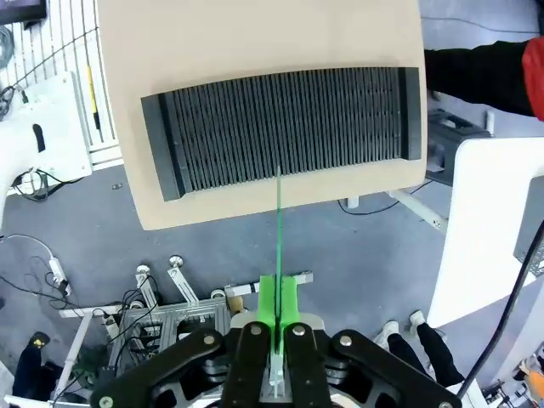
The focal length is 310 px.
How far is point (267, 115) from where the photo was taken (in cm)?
48.8

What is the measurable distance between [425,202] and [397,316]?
944mm

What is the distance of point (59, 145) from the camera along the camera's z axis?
0.559m

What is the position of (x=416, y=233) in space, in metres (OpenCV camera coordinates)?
(0.929, 0.139, 1.802)

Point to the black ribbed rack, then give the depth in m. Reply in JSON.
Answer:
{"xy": [341, 119], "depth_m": 0.509}

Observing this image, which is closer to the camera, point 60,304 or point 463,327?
point 60,304

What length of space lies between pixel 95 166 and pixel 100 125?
0.097 metres

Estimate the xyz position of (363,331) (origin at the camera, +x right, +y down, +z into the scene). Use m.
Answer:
(0.687, 0.901, 2.087)

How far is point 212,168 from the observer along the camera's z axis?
1.669ft

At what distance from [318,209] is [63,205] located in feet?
4.587

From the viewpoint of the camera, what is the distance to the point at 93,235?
146.2cm

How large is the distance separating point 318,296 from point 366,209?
626mm

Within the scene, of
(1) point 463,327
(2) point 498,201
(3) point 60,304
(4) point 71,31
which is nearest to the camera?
(4) point 71,31

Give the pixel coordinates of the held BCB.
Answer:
(279,229)

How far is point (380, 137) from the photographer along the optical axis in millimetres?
532

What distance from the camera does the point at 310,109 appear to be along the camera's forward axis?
1.630 ft

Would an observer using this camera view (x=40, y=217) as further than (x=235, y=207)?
Yes

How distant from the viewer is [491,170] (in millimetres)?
646

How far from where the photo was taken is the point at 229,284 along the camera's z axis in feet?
5.622
